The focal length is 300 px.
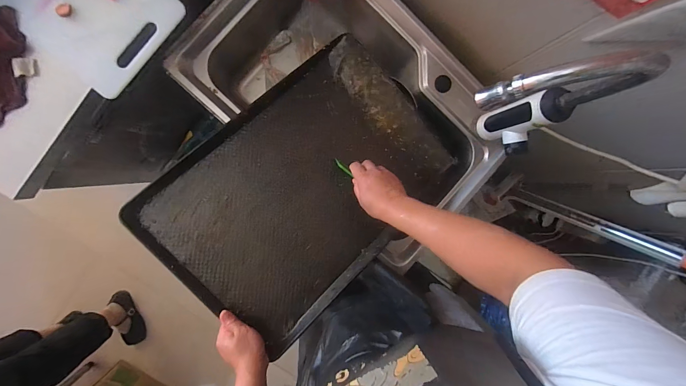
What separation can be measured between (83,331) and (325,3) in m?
1.306

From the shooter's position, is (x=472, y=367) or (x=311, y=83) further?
(x=311, y=83)

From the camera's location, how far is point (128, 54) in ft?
1.680

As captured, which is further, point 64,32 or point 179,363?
point 179,363

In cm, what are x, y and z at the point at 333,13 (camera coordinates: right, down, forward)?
(-2.5, -46.6, 77.2)

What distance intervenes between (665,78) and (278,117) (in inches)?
31.02

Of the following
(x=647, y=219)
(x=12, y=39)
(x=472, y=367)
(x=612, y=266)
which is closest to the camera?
(x=472, y=367)

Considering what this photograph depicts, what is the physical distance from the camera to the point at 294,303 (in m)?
0.612

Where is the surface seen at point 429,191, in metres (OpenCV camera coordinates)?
(0.196, -0.003, 0.675)

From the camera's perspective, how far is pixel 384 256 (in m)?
0.665

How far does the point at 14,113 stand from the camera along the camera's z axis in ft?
1.712

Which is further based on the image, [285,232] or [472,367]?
[285,232]

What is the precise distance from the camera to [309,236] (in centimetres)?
64.5

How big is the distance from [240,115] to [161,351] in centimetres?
141.3

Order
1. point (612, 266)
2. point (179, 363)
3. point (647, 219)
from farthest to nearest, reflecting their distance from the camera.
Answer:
point (179, 363), point (612, 266), point (647, 219)

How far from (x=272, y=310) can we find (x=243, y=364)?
11.6 centimetres

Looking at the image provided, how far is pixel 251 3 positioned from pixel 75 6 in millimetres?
310

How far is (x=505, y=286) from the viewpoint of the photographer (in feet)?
1.228

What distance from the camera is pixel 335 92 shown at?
26.44 inches

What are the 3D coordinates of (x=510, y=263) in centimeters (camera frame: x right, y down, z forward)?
(20.9, 8.8, 37.1)

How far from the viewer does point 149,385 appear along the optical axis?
3.996 ft

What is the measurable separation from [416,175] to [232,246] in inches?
16.82

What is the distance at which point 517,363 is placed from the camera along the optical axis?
21.9 cm
